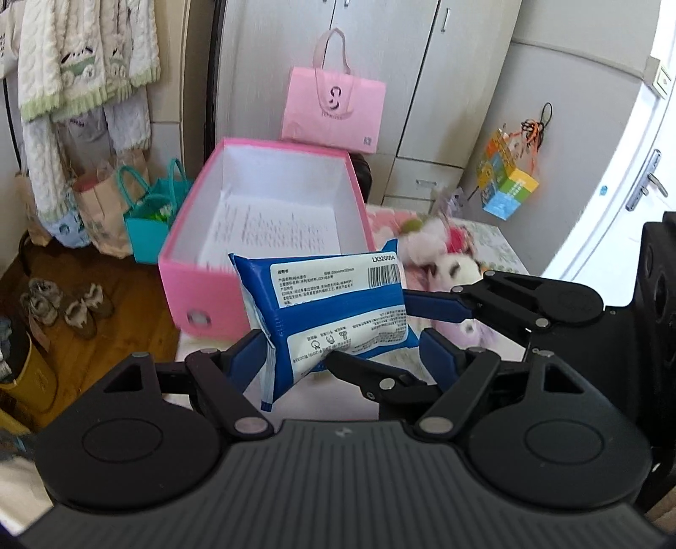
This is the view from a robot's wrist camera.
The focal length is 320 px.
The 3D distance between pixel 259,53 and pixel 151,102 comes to 50 cm.
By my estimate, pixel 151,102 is 97 cm from the camera.
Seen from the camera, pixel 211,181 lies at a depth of 42 cm.
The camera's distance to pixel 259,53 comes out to 86 cm.
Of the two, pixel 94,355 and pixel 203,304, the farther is pixel 94,355.
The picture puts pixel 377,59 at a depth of 94 cm.
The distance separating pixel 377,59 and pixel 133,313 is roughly 131 cm.
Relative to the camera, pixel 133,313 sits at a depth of 103 cm.
